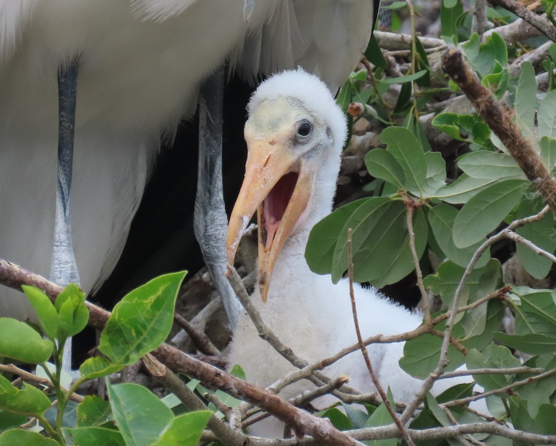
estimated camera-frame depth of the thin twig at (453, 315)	96 cm
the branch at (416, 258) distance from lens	101 cm
